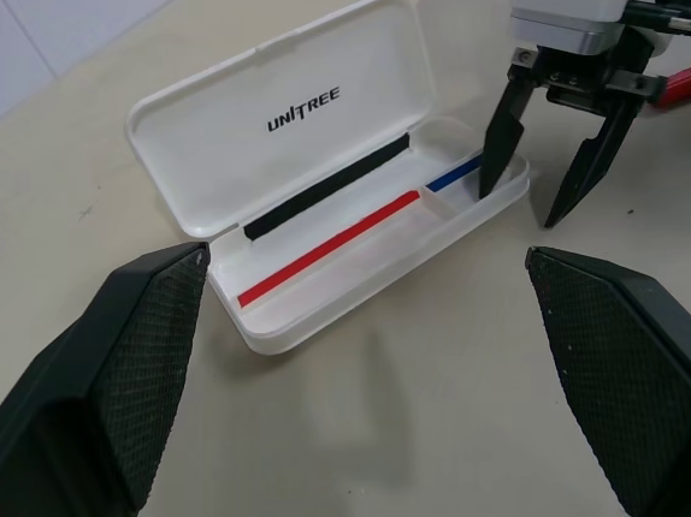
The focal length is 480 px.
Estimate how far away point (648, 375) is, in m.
0.065
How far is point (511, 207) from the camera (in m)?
0.279
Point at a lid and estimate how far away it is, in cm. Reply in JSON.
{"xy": [243, 135], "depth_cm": 27.1}
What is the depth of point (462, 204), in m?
0.287
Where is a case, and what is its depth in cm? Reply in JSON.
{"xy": [302, 155], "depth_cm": 29.8}
